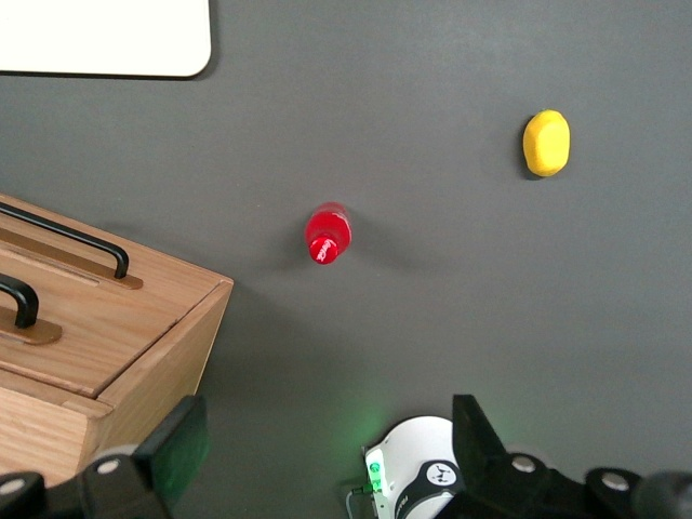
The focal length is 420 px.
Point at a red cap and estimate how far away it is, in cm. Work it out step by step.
Location: (324, 253)
Edge pixels: (314, 240), (333, 260)
Apparent span = sqrt((333 - 314)^2 + (260 - 240)^2) = 28 px
Actual span: about 2.6 cm
Depth = focal length * actual span / apparent span = 420 * 2.6 / 28 = 39.0 cm
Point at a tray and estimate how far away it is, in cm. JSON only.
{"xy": [103, 37], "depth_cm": 50.2}
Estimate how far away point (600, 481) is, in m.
0.089
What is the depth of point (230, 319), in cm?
60.1
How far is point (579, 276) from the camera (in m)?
0.601
